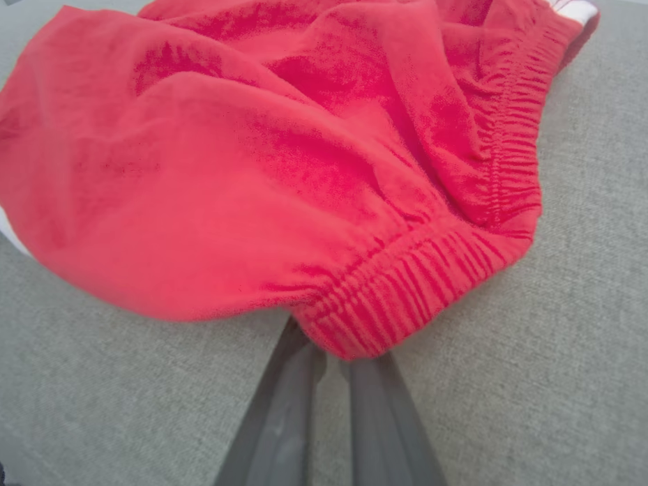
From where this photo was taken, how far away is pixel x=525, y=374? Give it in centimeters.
approx. 9.1 centimeters

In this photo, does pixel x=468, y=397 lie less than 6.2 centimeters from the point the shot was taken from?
no

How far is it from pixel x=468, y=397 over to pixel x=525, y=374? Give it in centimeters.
approx. 1.8 centimeters

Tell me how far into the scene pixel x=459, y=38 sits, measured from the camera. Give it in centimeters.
approx. 14.0 centimeters

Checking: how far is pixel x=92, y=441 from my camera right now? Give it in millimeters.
approx. 106 millimeters

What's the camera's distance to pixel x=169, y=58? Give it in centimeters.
approx. 15.4 centimeters

